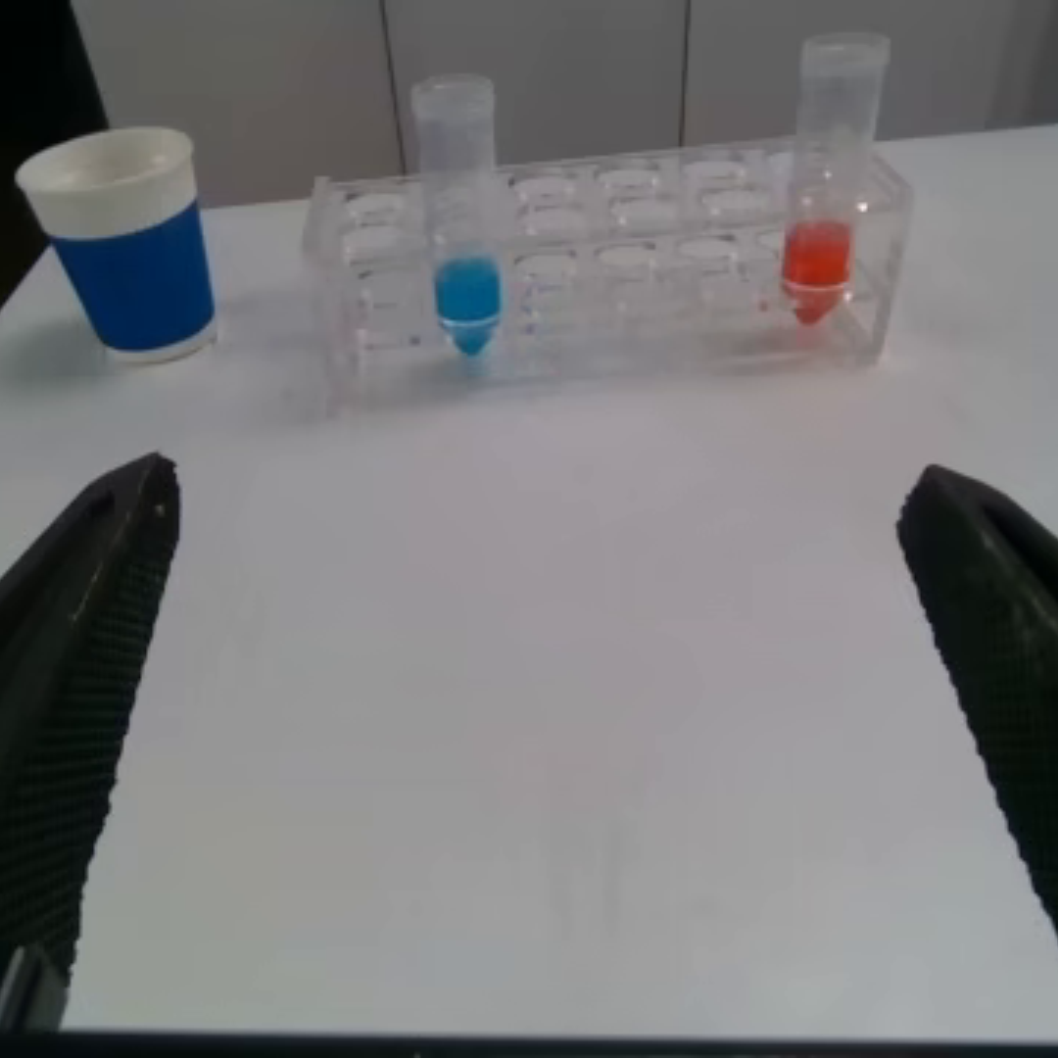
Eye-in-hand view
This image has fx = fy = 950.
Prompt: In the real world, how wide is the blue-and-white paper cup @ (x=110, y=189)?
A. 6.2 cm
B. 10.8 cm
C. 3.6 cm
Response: A

